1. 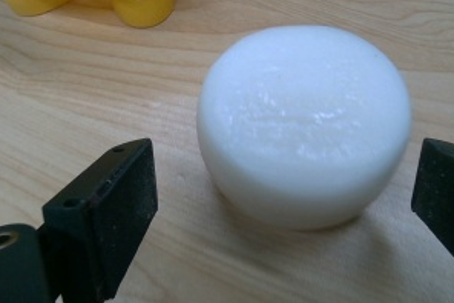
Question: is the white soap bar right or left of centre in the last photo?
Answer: right

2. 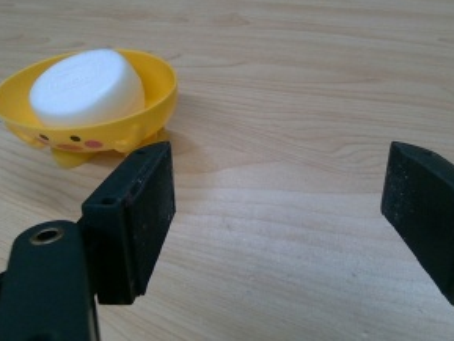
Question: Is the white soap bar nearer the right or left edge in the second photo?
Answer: left

